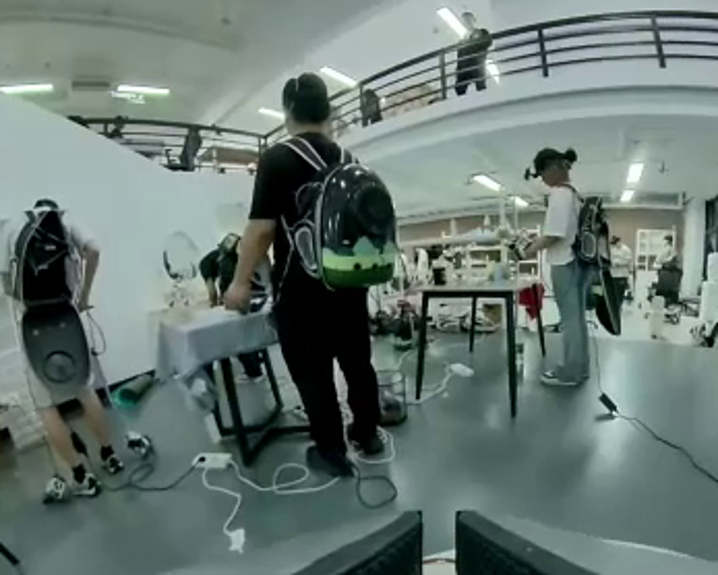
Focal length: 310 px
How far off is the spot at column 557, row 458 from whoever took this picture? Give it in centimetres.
The spot at column 557, row 458 sits about 154.7 centimetres away.
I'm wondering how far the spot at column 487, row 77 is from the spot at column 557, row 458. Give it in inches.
I'd say 243.4 inches.
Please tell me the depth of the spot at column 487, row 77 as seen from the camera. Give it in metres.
5.077 metres from the camera.
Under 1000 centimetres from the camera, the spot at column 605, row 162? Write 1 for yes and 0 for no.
1
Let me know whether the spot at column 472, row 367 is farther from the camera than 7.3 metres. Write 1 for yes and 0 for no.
0
